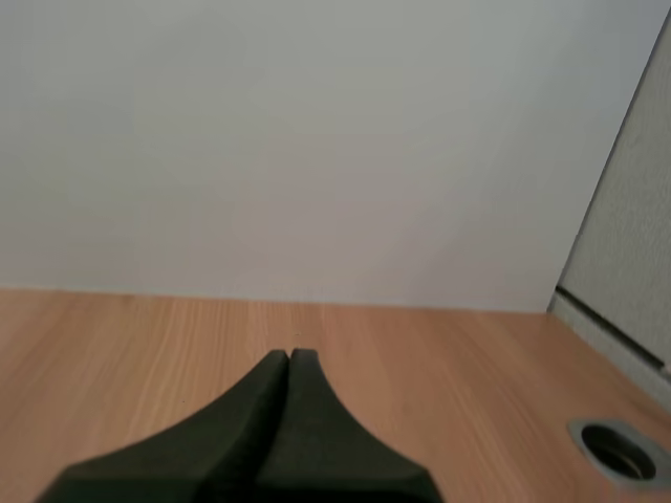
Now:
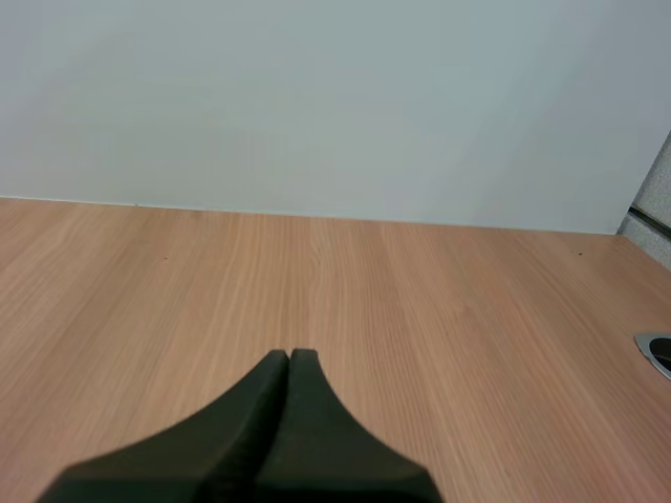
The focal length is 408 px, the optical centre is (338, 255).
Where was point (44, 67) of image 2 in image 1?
out of view
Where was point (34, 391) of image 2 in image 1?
out of view
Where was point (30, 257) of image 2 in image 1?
out of view
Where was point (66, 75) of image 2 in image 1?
out of view
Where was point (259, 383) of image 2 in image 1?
on the gripper
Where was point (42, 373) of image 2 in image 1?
out of view
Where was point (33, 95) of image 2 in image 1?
out of view
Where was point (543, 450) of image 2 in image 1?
out of view
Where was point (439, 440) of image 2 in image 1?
out of view
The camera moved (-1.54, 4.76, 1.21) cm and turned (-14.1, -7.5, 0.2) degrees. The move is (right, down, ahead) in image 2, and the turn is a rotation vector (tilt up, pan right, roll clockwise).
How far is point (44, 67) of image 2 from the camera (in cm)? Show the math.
Match in image 1: out of view, so can't triangulate
Depth by eye ≈ 38.4 cm
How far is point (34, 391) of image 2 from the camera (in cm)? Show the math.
Match in image 1: out of view, so can't triangulate
Depth by eye ≈ 25.6 cm
